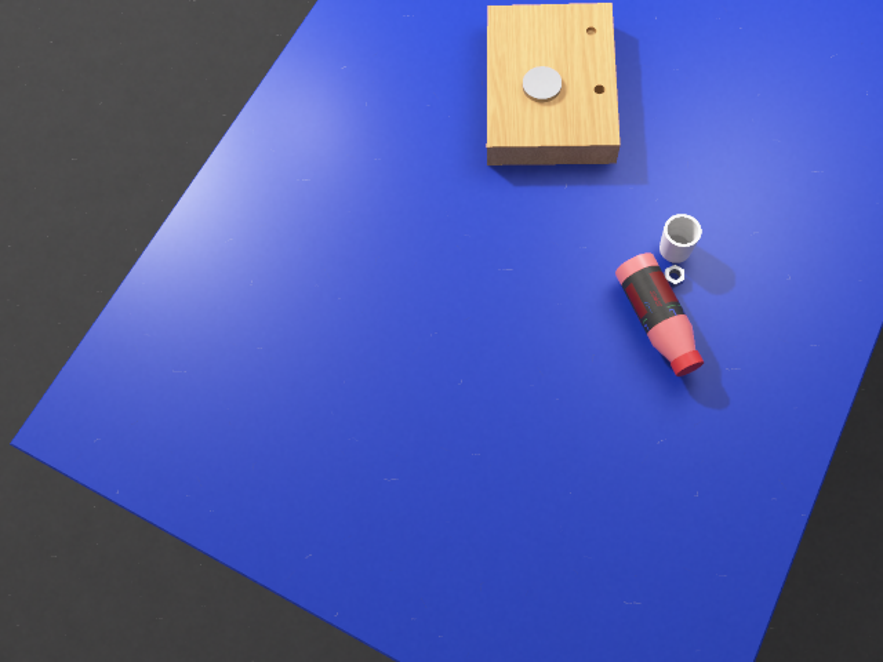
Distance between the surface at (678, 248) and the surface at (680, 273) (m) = 0.031
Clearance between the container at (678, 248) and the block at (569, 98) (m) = 0.102
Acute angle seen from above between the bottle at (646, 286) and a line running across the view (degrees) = 68
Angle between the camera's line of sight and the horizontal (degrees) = 68
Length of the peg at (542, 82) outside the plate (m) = 0.007
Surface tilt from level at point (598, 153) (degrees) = 90
